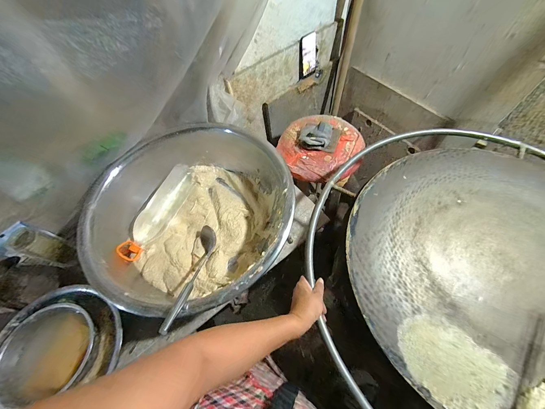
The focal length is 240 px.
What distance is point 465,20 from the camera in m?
0.756

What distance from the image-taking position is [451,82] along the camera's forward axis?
86.1 cm

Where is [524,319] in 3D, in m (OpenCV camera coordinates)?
(0.487, 0.221, 0.459)

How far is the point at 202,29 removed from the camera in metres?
0.668

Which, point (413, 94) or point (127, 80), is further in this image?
point (413, 94)

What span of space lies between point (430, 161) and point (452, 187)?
0.094 meters

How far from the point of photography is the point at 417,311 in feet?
1.569

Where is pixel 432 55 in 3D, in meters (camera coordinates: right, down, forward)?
(0.585, -0.546, 0.871)

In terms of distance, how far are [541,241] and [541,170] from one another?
0.736 feet

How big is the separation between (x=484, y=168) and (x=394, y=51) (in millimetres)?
624

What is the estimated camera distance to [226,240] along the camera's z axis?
0.783m

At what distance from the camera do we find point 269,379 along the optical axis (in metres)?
0.502

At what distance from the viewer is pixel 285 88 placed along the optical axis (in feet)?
3.402

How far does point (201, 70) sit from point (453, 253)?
0.832m

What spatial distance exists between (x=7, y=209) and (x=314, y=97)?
1213mm

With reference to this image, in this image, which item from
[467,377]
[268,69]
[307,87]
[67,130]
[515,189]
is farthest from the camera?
[307,87]

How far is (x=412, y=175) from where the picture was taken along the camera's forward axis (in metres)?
0.636

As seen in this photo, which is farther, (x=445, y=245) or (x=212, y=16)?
(x=212, y=16)

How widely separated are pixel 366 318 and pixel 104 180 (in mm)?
826

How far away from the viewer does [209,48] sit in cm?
70.3

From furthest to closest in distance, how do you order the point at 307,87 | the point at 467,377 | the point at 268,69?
the point at 307,87, the point at 268,69, the point at 467,377

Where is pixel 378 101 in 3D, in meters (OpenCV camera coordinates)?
(0.495, -0.480, 1.107)
